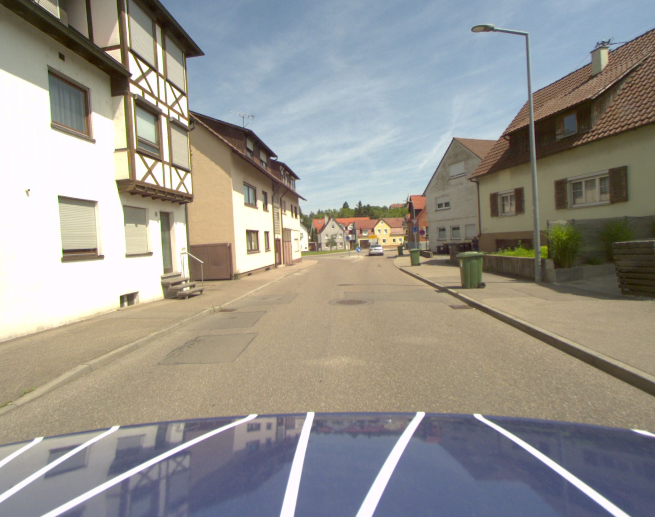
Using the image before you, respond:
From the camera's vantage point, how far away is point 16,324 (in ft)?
19.2

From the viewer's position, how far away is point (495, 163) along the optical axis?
19.2 m

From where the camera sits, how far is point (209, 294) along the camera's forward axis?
40.8 feet

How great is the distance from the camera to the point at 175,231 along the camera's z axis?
11222mm

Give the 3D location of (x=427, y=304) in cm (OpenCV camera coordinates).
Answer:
(265, 123, 904)

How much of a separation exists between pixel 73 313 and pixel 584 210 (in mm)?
18246

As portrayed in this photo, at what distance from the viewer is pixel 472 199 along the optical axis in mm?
29266

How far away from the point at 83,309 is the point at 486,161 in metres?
21.1

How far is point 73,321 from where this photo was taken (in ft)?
23.2

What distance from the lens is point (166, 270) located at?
10954 millimetres

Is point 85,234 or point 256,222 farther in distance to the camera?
point 256,222

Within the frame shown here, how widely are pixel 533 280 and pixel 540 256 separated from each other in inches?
59.9

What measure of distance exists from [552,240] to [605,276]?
1.86 m

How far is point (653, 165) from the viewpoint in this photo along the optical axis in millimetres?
11807

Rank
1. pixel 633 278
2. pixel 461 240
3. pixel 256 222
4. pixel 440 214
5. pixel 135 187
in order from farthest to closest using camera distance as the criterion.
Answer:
pixel 440 214 > pixel 461 240 > pixel 256 222 > pixel 135 187 > pixel 633 278

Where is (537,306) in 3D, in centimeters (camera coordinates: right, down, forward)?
(465, 106, 755)

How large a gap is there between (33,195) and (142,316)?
3.65 m

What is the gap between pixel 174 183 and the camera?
10351mm

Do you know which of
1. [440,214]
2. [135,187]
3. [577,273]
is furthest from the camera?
[440,214]

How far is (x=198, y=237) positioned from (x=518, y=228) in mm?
16763

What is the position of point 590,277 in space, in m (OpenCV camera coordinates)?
(7.66, 0.54, 10.00)

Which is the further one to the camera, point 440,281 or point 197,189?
point 197,189
